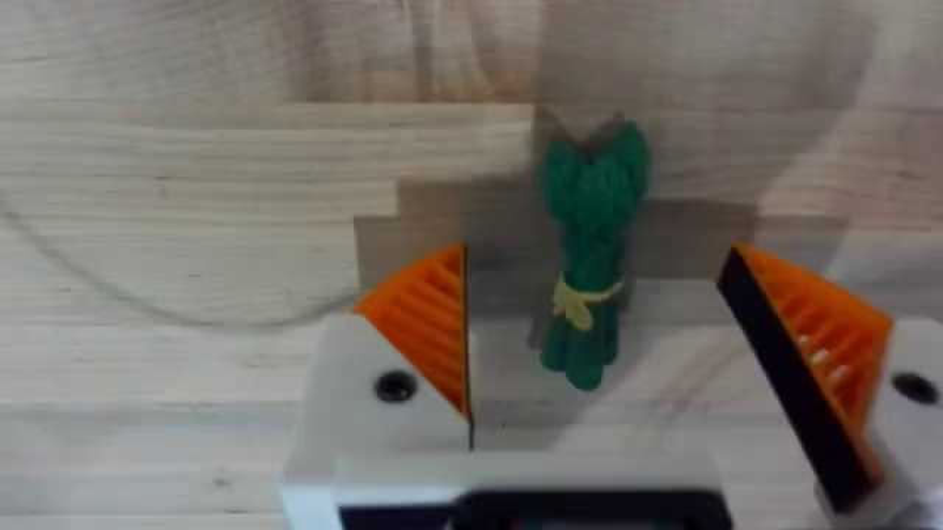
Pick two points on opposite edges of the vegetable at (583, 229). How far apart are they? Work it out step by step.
Actual size ≈ 9.6 cm
Edge pixels: (558, 370), (603, 125)
Size in the image = sqrt((603 - 558)^2 + (370 - 125)^2) = 249 px
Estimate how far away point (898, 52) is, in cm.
16.9
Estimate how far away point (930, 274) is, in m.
0.206
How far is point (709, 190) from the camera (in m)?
0.189
